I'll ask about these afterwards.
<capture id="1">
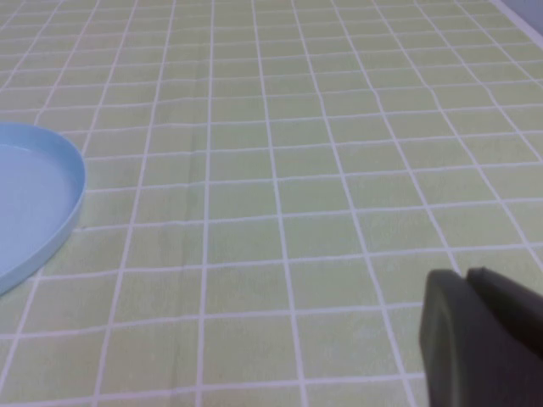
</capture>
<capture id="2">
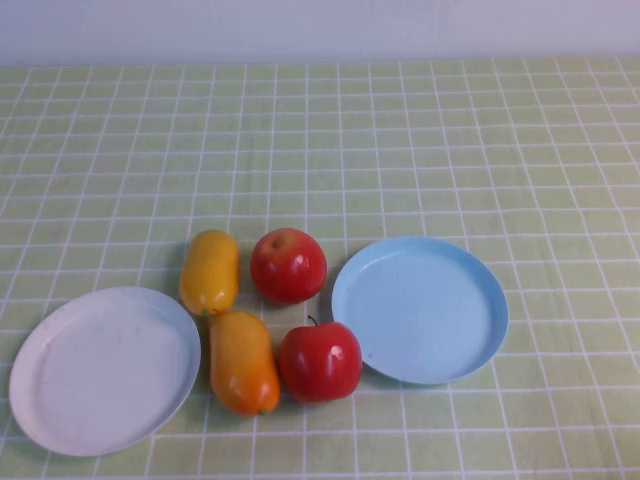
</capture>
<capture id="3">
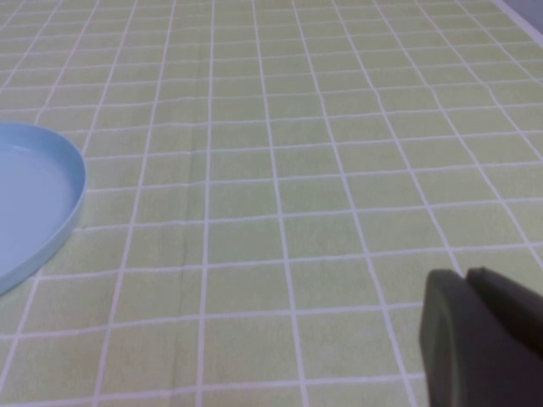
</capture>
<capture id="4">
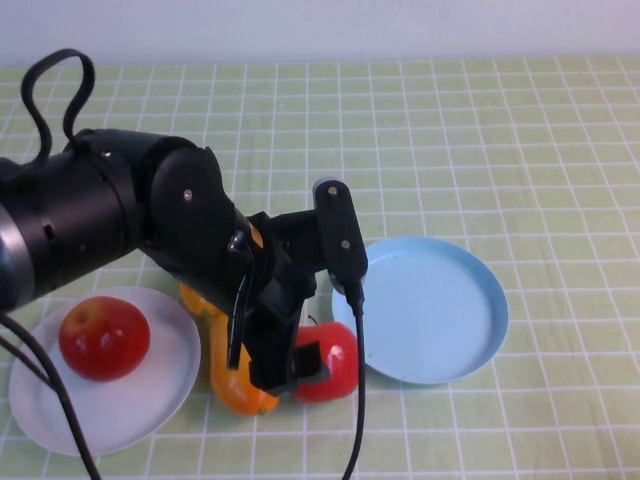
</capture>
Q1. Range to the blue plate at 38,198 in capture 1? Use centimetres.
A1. 37.3 cm.

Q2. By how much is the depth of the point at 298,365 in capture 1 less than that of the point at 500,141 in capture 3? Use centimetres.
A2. 14.8 cm.

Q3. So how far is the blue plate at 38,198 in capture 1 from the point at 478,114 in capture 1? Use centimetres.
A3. 36.2 cm.

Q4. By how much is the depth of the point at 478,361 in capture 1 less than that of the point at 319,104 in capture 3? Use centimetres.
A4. 38.7 cm.

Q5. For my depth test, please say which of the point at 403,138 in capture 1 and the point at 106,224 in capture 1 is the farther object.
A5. The point at 403,138 in capture 1.

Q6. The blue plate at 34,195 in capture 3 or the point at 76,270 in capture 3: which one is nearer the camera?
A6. The point at 76,270 in capture 3.

